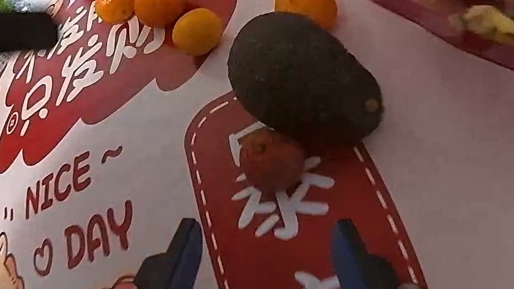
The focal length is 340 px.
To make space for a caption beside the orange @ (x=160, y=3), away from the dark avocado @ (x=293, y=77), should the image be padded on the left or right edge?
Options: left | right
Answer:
left
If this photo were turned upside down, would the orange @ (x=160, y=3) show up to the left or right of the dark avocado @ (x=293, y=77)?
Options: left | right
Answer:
right
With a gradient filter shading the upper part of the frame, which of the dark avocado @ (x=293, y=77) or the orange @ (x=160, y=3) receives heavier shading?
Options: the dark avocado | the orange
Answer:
the orange
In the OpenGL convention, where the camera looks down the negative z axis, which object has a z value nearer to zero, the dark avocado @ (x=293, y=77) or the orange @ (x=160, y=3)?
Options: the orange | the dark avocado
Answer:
the dark avocado
